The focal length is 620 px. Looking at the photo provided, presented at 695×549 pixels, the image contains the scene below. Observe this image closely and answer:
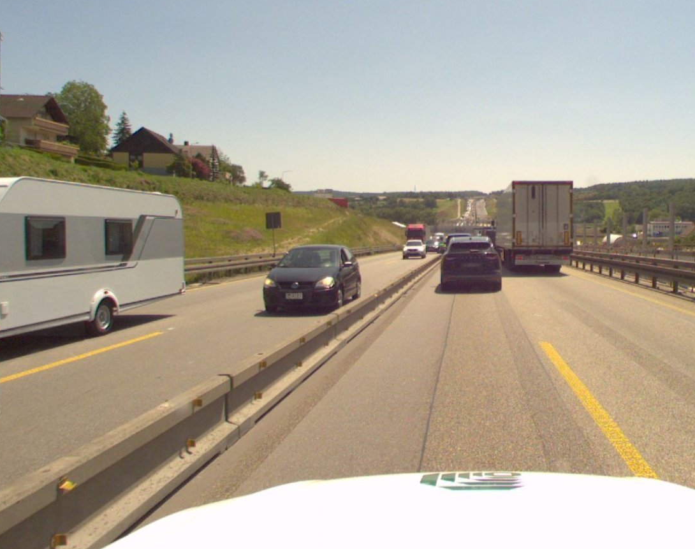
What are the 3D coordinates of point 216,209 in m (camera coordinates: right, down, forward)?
(-15.75, -8.34, 83.12)

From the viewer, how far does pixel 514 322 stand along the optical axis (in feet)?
35.6

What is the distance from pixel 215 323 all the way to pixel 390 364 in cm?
553

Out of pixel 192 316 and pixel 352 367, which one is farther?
pixel 192 316

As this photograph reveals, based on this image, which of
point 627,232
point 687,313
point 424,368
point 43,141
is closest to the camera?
point 424,368

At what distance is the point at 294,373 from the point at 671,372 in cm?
416

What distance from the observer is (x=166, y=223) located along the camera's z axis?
1360cm

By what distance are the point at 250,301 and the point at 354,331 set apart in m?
7.05

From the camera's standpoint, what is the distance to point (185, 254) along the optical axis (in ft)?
46.7

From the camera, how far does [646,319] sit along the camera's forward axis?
426 inches

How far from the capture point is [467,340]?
9.21 meters

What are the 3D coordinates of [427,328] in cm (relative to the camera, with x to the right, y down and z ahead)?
(147, 92, 1077)

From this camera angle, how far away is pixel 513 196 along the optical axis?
24.9 m

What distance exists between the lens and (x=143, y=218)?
12.5 m

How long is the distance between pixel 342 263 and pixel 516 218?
11842 mm

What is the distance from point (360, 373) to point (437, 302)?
7.95m

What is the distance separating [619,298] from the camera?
48.4ft

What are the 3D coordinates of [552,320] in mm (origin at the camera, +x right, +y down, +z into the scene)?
(3860, 853, 11056)

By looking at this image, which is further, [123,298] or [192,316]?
[192,316]

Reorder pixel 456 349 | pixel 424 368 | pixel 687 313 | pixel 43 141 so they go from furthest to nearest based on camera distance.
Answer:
pixel 43 141, pixel 687 313, pixel 456 349, pixel 424 368

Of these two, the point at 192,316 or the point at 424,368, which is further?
the point at 192,316

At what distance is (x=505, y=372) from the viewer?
689 cm

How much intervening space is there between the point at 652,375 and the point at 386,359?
3216 mm
